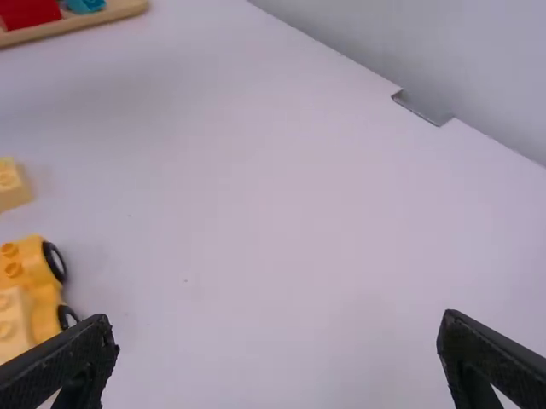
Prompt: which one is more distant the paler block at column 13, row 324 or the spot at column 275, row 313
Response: the spot at column 275, row 313

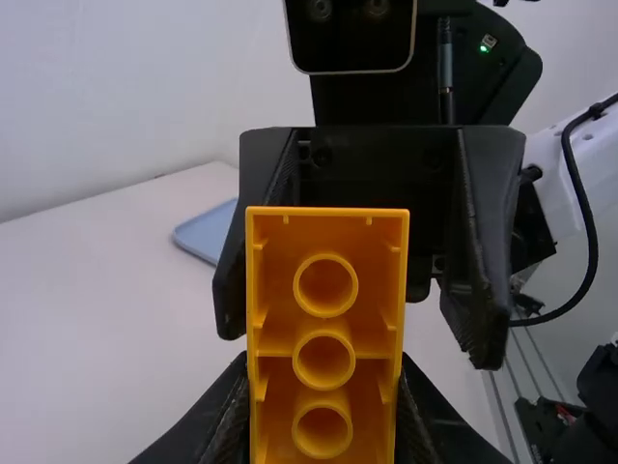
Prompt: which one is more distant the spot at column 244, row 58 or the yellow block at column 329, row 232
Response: the spot at column 244, row 58

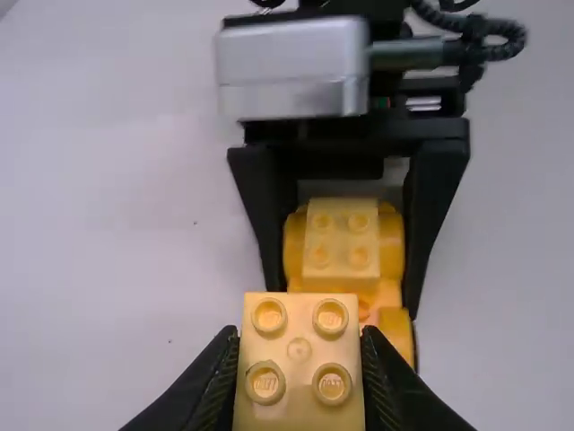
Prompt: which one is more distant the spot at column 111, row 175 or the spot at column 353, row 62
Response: the spot at column 111, row 175

